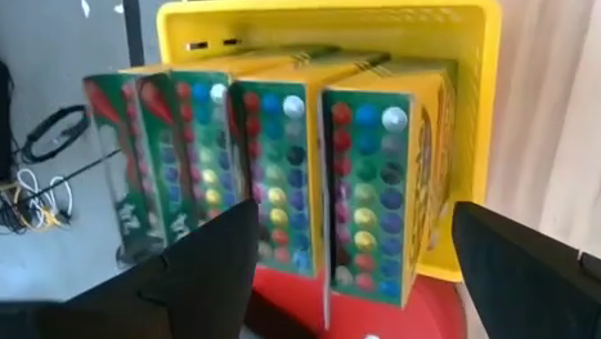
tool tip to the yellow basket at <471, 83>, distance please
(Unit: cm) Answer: Approx. 7.4 centimeters
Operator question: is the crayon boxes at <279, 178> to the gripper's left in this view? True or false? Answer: True
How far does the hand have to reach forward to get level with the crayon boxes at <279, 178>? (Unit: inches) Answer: Approx. 1.0 inches
